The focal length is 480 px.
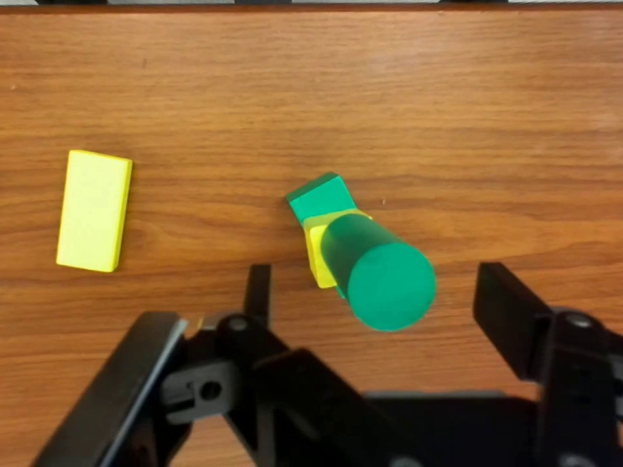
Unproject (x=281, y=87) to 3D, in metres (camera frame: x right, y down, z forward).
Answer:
(-0.016, -0.077, 0.251)

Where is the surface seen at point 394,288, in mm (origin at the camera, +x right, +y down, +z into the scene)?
(25, 17, 147)

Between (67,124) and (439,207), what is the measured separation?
0.671 ft

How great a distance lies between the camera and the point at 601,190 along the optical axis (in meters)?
0.279

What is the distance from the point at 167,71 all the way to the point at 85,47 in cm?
4.2

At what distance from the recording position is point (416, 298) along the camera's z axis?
0.485ft

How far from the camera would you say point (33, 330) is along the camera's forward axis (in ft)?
0.864

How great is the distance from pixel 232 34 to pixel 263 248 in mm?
114

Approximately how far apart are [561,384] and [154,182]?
21.6cm

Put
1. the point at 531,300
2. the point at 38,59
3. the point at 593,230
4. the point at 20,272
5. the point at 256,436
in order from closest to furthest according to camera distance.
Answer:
the point at 256,436, the point at 531,300, the point at 38,59, the point at 20,272, the point at 593,230

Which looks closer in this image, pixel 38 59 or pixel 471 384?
pixel 38 59

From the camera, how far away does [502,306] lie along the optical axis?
0.146 m

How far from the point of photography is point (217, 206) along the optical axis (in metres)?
0.260

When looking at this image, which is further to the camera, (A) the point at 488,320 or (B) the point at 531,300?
(A) the point at 488,320

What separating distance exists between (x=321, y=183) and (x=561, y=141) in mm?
142

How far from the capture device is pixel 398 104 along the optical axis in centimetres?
25.8

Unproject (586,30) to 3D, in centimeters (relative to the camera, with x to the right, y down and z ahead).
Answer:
(14.9, -11.0, 26.2)

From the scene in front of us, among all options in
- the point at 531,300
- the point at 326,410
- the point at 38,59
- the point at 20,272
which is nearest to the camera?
the point at 326,410

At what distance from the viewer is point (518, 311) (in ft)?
0.449

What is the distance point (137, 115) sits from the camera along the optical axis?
0.246 m

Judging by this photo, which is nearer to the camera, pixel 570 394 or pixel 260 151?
pixel 570 394

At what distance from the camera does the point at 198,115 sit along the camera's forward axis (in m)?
0.249
